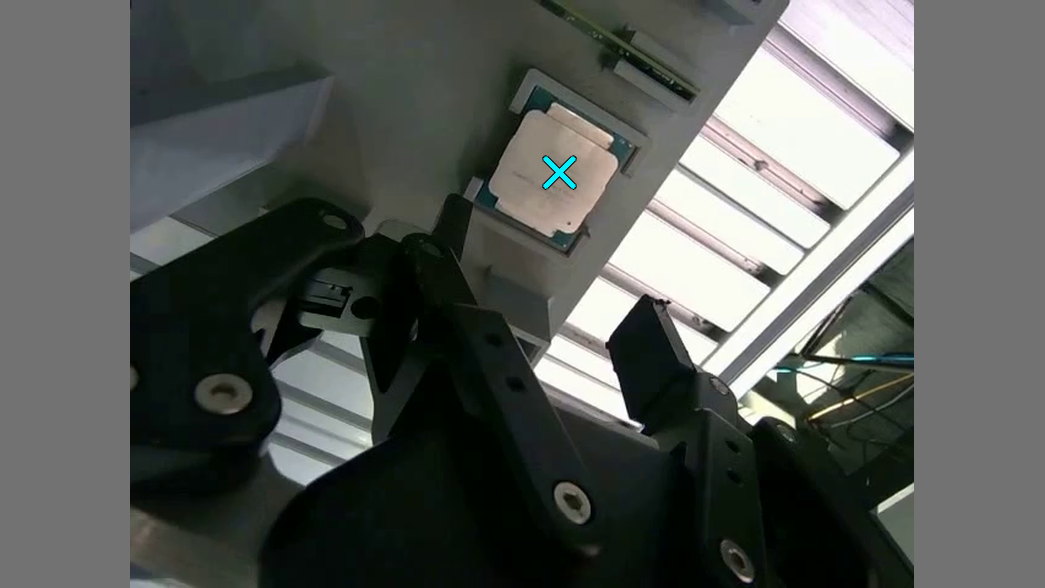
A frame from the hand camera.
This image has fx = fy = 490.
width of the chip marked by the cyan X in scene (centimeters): 4.3
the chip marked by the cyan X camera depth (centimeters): 19.6
